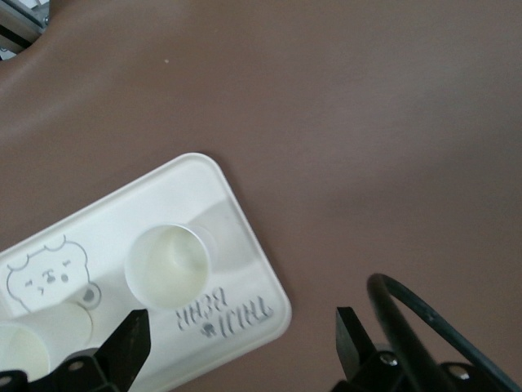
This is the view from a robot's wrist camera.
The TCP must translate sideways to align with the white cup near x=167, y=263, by 4 in to the left.
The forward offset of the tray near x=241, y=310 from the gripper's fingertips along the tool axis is 7 in.
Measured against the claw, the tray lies left.
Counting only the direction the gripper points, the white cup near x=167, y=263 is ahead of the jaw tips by 7 in.
